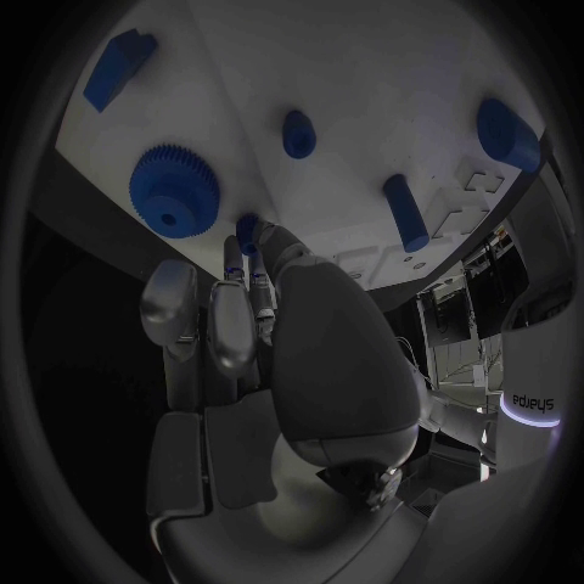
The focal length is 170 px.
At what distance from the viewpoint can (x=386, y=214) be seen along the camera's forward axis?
0.363 feet

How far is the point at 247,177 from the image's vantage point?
93 millimetres

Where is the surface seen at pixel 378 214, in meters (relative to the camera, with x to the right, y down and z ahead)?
(0.071, -0.048, 0.111)

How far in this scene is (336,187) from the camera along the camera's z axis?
9.1 centimetres

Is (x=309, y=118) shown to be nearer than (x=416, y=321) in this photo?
Yes

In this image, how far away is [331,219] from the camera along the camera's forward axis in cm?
11.7

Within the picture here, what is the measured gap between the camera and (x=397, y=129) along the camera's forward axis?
2.18 inches

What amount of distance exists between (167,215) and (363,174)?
4.88 inches

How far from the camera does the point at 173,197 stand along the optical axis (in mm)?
72

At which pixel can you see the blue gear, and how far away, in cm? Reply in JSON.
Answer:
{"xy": [174, 185], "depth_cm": 7.2}

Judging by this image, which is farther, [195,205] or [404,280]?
[404,280]

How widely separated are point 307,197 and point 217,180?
0.059 meters

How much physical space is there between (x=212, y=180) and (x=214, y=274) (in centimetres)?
12.9

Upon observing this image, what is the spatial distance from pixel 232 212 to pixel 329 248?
0.108m

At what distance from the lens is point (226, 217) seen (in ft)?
0.393

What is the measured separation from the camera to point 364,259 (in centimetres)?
18.9

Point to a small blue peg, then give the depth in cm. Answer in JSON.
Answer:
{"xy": [248, 230], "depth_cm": 12.1}

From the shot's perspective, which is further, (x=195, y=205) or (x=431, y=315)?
(x=431, y=315)

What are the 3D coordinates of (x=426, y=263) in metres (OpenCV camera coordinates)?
(0.228, -0.037, 0.212)
